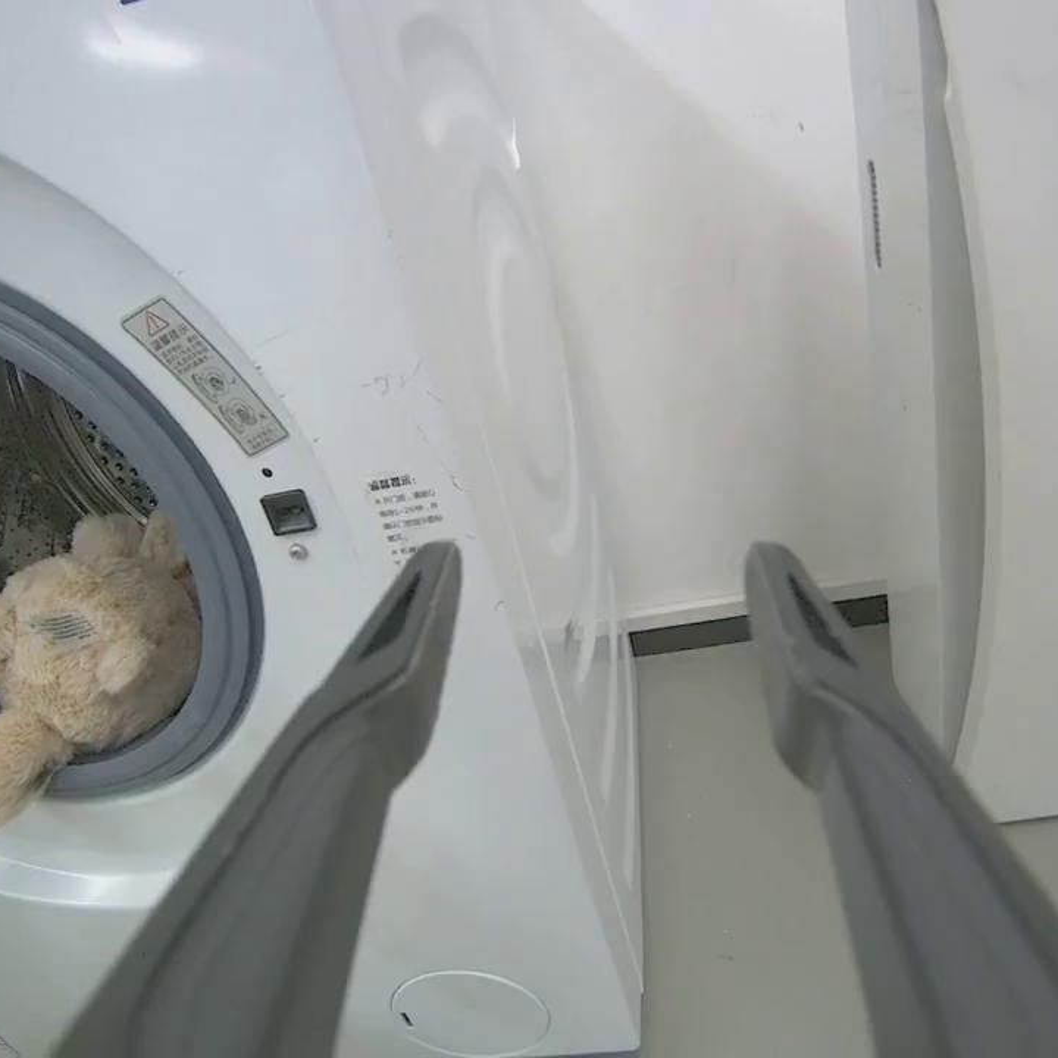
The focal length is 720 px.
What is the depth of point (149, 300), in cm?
32.1
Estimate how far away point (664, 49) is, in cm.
70.5
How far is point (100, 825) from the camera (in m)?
0.475
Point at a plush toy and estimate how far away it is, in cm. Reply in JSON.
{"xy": [81, 641], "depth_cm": 44.2}
